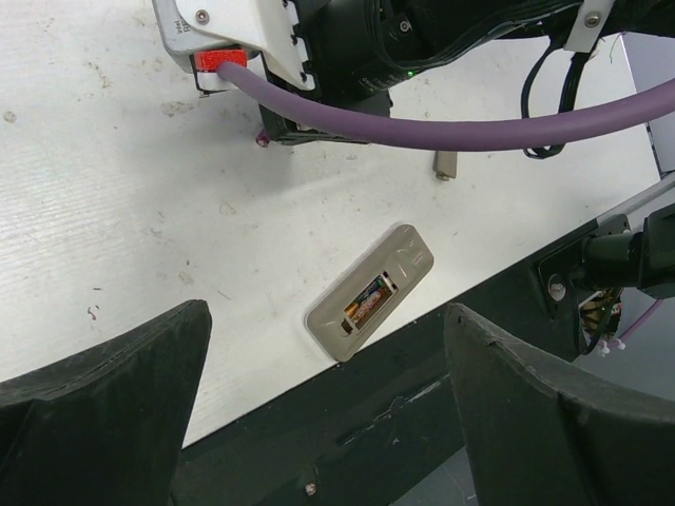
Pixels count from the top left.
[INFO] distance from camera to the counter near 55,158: 29.0 cm
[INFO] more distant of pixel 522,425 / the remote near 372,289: The remote near 372,289
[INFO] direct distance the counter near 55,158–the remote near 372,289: 24.2 cm
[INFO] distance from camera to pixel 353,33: 23.3 cm
